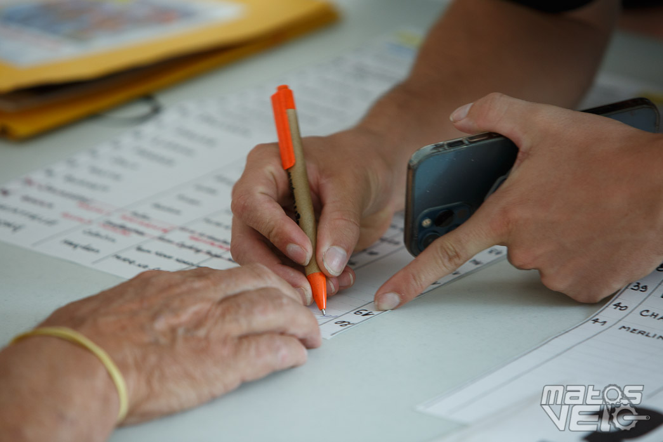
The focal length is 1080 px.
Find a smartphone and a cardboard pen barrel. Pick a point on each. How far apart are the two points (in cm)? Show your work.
Smartphone: pixel (478, 174), depth ≈ 57.2 cm
Cardboard pen barrel: pixel (302, 189), depth ≈ 59.0 cm
Offset across the image ≈ 9.4 cm
Depth offset = 59.0 − 57.2 = 1.8 cm
Straight-line distance = √(offset across the image² + depth offset²) = √(9.4² + 1.8²) = 9.6 cm
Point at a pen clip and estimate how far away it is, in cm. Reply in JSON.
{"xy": [283, 123], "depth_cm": 60.4}
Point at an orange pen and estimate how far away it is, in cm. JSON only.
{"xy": [297, 182], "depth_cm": 59.3}
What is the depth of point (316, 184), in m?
0.605
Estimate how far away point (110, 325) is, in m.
0.508
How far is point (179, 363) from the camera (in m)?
0.502
